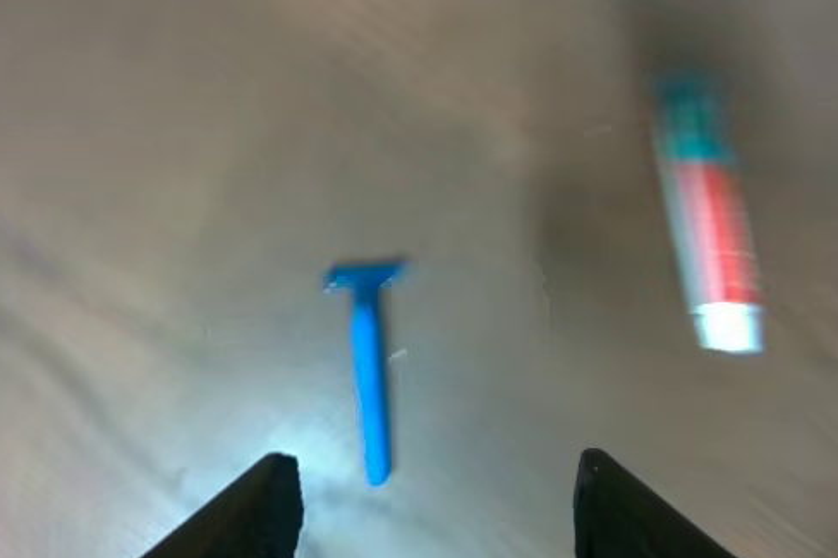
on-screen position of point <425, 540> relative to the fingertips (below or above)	below
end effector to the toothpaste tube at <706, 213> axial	199 millimeters
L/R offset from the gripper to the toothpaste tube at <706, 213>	145 millimeters right
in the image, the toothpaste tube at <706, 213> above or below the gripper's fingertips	above
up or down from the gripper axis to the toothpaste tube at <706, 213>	down
